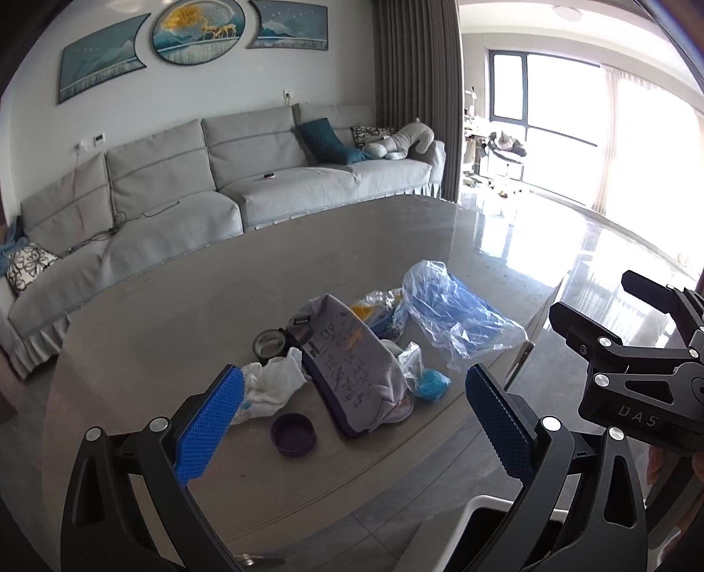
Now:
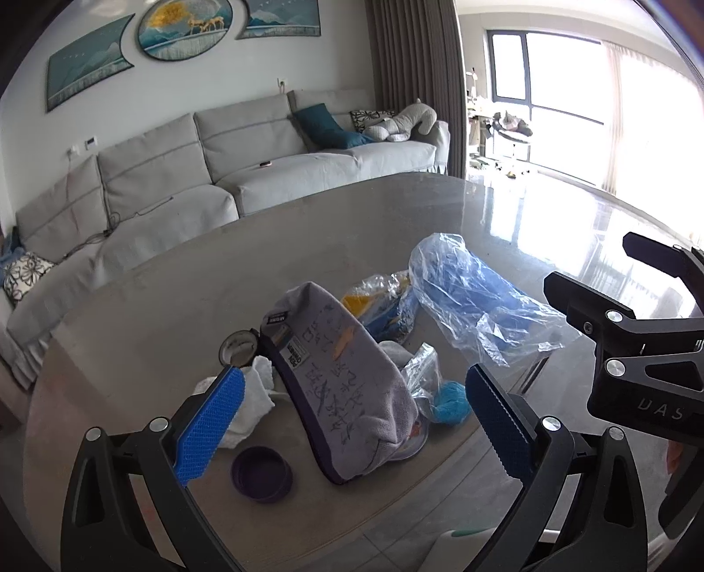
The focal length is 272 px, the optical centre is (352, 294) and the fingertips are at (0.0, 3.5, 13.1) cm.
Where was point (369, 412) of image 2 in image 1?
[375, 382]
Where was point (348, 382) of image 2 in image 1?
[358, 366]
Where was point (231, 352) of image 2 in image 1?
[261, 346]
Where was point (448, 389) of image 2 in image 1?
[428, 374]
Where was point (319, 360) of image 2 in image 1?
[335, 352]
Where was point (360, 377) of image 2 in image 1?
[366, 363]
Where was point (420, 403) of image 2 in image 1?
[408, 381]
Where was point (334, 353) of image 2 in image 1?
[347, 346]
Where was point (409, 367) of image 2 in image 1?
[400, 356]
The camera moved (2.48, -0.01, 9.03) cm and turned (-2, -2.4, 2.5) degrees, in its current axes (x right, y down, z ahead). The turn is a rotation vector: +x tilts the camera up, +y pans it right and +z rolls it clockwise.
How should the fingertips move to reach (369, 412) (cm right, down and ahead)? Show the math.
Match in image 1: (375, 382)
Lens distortion: too large to triangulate
Depth by eye ≈ 17.3 cm
Right of the camera ≈ 1.2 cm
Down from the camera ≈ 8.0 cm
Offset = (right, down, depth) − fingertips = (1.2, 8.0, 17.3) − (0.0, 3.5, 13.1) = (1.2, 4.5, 4.2) cm
Would the fingertips close on that exact spot? no
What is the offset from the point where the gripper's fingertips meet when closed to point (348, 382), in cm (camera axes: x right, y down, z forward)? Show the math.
Match in image 1: (358, 366)
Lens distortion: small
Corrected for the turn = (358, 366) rotated by (2, 2.4, -2.5) degrees = (372, 355)
Disparity in y = 355 − 382 = -27 px
Pixels from centre = 355 − 294 = 61 px
Depth = (focal length × move down − pixels from centre × move ahead) / disparity = (272 × (-0.01) − 61 × 9.03) / (-27) = (-2.72 − 550.83) / (-27) = -553.55 / (-27) = 20.5 cm
Right of the camera ≈ -0.3 cm
Down from the camera ≈ 6.8 cm
Offset = (right, down, depth) − fingertips = (-0.3, 6.8, 20.5) − (0.0, 3.5, 13.1) = (-0.3, 3.3, 7.4) cm
Would the fingertips close on that exact spot? no
